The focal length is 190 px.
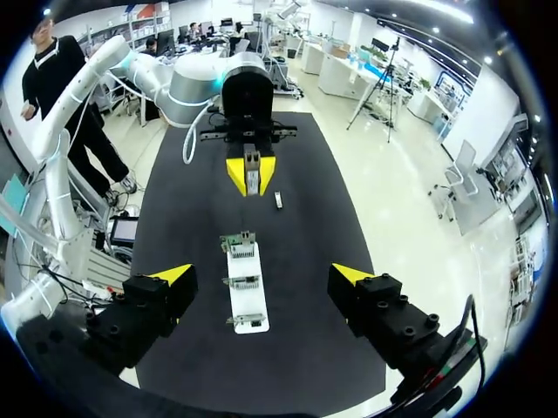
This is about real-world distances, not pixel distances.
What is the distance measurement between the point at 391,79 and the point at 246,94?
2.820 metres

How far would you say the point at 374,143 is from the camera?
203.2cm

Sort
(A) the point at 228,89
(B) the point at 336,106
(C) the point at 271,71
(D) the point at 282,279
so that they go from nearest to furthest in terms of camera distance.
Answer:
(A) the point at 228,89 < (D) the point at 282,279 < (C) the point at 271,71 < (B) the point at 336,106

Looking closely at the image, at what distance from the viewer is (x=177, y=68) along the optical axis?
262 millimetres

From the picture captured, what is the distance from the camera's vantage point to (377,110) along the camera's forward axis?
2.609m

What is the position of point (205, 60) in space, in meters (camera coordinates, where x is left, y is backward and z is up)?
(0.130, -0.279, 0.294)

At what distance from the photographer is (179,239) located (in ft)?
1.486

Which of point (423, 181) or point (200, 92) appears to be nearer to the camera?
point (200, 92)

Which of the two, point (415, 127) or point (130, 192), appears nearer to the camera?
point (130, 192)

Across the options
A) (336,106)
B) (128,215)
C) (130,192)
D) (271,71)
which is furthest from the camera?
(336,106)

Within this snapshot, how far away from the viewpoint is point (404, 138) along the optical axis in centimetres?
224.6

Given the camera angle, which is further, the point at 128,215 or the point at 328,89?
the point at 328,89

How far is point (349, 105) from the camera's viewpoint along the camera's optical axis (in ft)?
8.319

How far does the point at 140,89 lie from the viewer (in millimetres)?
335

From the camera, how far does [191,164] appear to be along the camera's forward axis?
595mm

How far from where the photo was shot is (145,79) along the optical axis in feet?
1.032

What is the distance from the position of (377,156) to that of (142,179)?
101.61 inches

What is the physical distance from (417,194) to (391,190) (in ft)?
1.475

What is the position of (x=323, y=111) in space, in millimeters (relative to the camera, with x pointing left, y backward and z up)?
(-779, -2283, 1280)

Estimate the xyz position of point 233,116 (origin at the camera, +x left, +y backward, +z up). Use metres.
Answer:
(0.049, -0.233, 0.121)

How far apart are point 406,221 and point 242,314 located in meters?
1.777

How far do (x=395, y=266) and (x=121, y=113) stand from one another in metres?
4.226

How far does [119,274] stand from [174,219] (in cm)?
56.0
